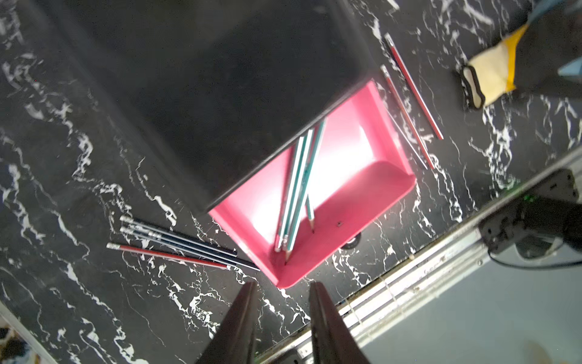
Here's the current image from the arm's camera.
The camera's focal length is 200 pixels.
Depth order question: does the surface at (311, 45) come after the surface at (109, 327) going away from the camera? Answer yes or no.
no
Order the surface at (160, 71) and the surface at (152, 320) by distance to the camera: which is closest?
surface at (160, 71)
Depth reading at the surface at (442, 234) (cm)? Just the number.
38.5
